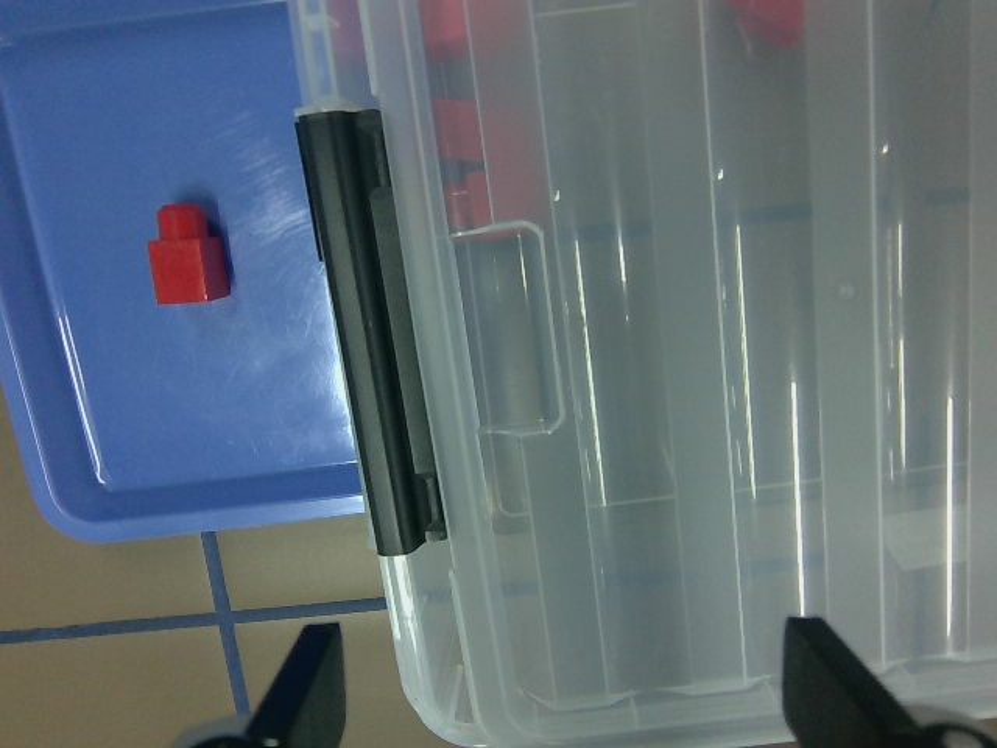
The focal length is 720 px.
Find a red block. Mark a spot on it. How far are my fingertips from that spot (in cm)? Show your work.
Where the fingertips would meet: at (558, 636), depth ≈ 16.0 cm
Red block: at (184, 256), depth ≈ 41.1 cm
Forward = object depth - fingertip depth = 41.1 - 16.0 = 25.1 cm
Right of the fingertips ≈ -19.3 cm
Down from the fingertips ≈ -12.6 cm
Distance = sqrt(forward^2 + right^2 + down^2) = sqrt(25.1^2 + (-19.3)^2 + (-12.6)^2) = 34.1 cm
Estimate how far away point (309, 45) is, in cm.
26.2
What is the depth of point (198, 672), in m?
0.506
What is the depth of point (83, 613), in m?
0.495
